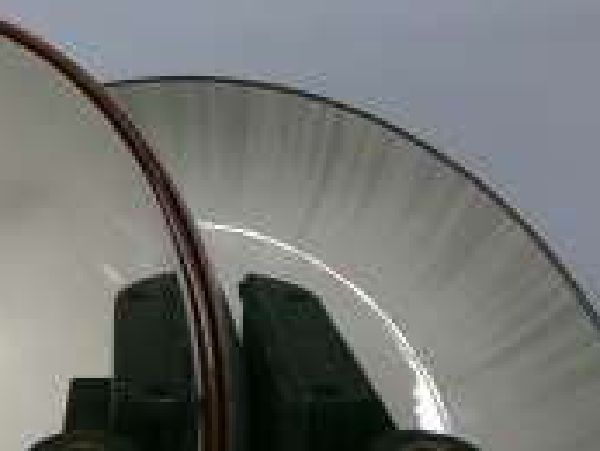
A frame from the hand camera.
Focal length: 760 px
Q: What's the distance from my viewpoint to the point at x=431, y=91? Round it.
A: 0.20 m.
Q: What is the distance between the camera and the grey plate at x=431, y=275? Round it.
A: 0.17 m.
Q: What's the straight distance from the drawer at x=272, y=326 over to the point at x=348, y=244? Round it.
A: Not found.
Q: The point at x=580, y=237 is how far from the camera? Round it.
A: 0.19 m.
